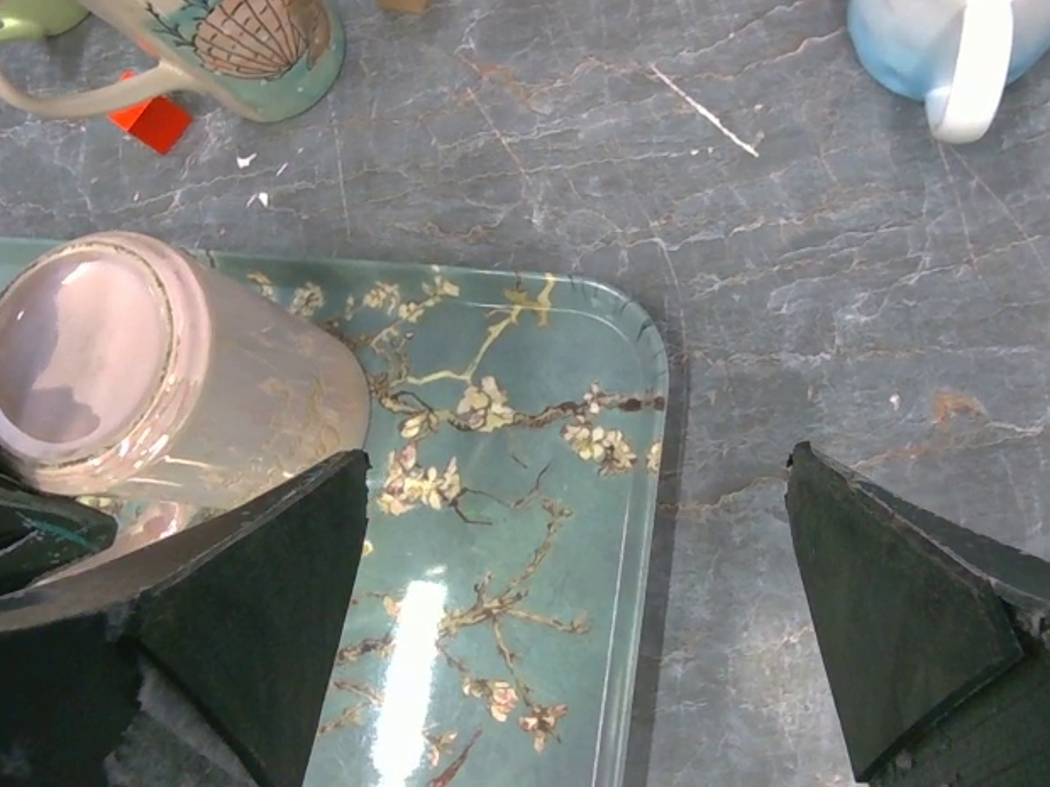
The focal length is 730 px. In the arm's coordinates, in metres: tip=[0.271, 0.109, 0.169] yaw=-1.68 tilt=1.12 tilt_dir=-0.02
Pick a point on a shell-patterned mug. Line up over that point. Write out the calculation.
Shell-patterned mug: pixel (209, 34)
Going straight down, the gripper lands at: (646, 504)
Error right in the picture: about -0.173 m
Error up in the picture: about 0.191 m
Picture right, in the arm's axes = (cos(yaw), sin(yaw)) = (cos(-1.68), sin(-1.68)) = (-0.109, -0.994)
Picture up, in the arm's axes = (-sin(yaw), cos(yaw)) = (0.994, -0.109)
Move = error right * picture right + error up * picture up = -0.173 * (-0.109, -0.994) + 0.191 * (0.994, -0.109) = (0.209, 0.151) m
Target = tip + move = (0.271, 0.109) + (0.209, 0.151) = (0.480, 0.260) m
Length of the move = sqrt(0.209^2 + 0.151^2) = 0.258 m
Lined up to begin with (within 0.02 m)? 0.258 >= 0.02, so no
